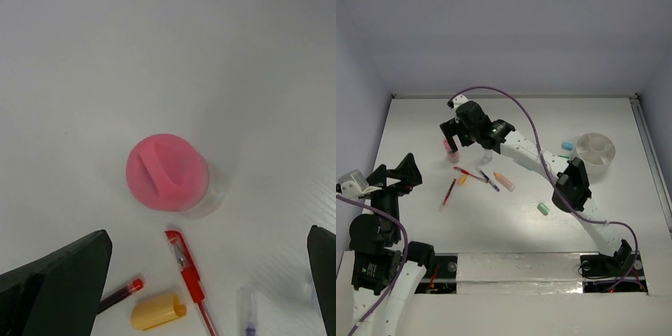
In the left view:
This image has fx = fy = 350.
| the orange cap at 158,311 grasp width | 2.3 cm |
| length of the orange cap at 158,311 | 4.2 cm |
